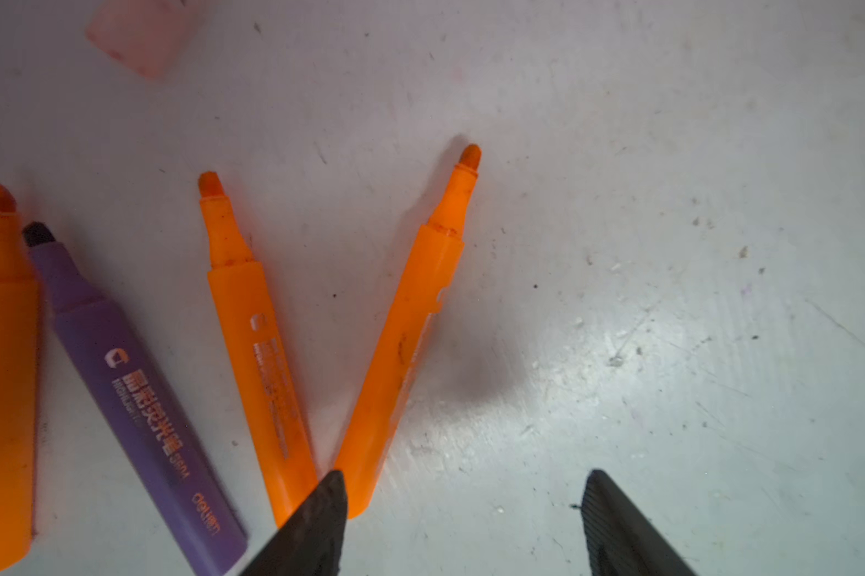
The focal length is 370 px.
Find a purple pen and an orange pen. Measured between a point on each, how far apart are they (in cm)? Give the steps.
Purple pen: pixel (137, 404), depth ≈ 11.5 cm
Orange pen: pixel (437, 248), depth ≈ 10.9 cm
Gap in the image plane ≈ 10.5 cm
Depth gap = 11.5 - 10.9 = 0.6 cm
Total distance = √(gap in the image plane² + depth gap²) = √(10.5² + 0.6²) = 10.5 cm
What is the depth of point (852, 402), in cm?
13.7
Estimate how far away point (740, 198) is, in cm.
12.2
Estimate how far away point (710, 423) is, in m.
0.136
